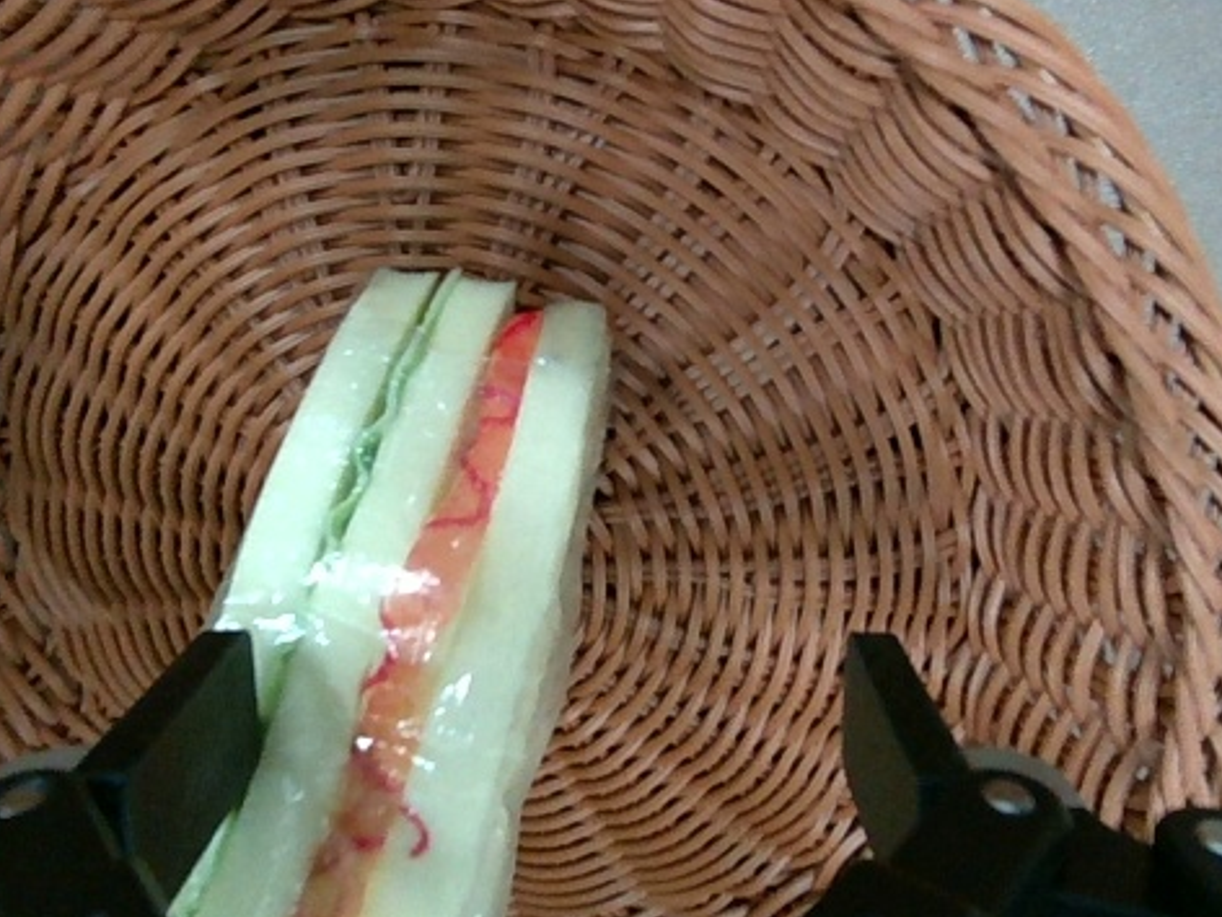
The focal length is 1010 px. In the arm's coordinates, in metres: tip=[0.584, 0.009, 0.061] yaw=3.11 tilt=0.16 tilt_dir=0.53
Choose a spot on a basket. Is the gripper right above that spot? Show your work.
Basket: pixel (886, 211)
Spot straight below the gripper: (559, 648)
Error right in the image ≈ 0.053 m
Error up in the image ≈ 0.067 m
Image right, in the arm's axes = (cos(yaw), sin(yaw)) = (cos(3.11), sin(3.11)) = (-1.000, 0.032)
Image up, in the arm's axes = (-sin(yaw), cos(yaw)) = (-0.032, -1.000)
Move = error right · image right + error up · image up = 0.053 · (-1.000, 0.032) + 0.067 · (-0.032, -1.000) = (-0.055, -0.065) m
Target = tip + move = (0.584, 0.009) + (-0.055, -0.065) = (0.529, -0.056) m
Distance to move = √((-0.055)² + (-0.065)²) = 0.085 m
Lined up (within 0.02 m)? 0.085 ≥ 0.02, so no
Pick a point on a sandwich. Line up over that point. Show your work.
Sandwich: pixel (433, 576)
Spot straight below the gripper: (559, 648)
Error right in the image ≈ -0.017 m
Error up in the image ≈ 0.017 m
Image right, in the arm's axes = (cos(yaw), sin(yaw)) = (cos(3.11), sin(3.11)) = (-1.000, 0.032)
Image up, in the arm's axes = (-sin(yaw), cos(yaw)) = (-0.032, -1.000)
Move = error right · image right + error up · image up = -0.017 · (-1.000, 0.032) + 0.017 · (-0.032, -1.000) = (0.016, -0.018) m
Target = tip + move = (0.584, 0.009) + (0.016, -0.018) = (0.600, -0.009) m
Distance to move = √(0.016² + (-0.018)²) = 0.024 m
Lined up to begin with (within 0.02 m)? 0.024 ≥ 0.02, so no
